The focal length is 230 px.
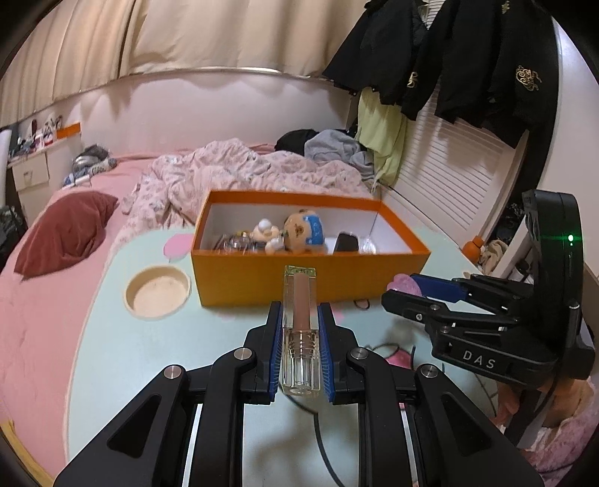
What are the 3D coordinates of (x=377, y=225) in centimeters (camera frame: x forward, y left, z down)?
(33.3, -12.0, -3.8)

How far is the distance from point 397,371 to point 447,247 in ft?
1.369

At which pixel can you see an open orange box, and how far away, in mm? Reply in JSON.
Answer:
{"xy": [349, 277], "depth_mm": 215}

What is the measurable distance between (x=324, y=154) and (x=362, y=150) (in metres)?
0.234

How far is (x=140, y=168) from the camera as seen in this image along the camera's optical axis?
3.391ft

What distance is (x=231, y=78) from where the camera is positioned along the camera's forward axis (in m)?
1.042

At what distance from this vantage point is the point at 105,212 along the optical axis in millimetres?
647

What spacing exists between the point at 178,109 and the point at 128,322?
55.21 inches

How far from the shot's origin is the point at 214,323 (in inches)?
7.72

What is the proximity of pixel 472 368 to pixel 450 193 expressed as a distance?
0.921m

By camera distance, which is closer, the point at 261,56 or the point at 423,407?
the point at 423,407

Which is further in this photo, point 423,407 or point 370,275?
point 370,275

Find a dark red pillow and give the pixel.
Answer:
(67,232)

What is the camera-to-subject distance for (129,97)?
0.874m

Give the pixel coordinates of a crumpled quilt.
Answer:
(232, 168)

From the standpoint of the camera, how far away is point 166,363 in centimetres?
15.2

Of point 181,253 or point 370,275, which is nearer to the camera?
point 370,275

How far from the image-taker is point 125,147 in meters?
1.064

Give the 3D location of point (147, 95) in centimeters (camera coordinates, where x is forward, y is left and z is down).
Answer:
(92.2, 90.3, -93.6)

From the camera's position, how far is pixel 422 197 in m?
0.927

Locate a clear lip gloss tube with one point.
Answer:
(299, 292)
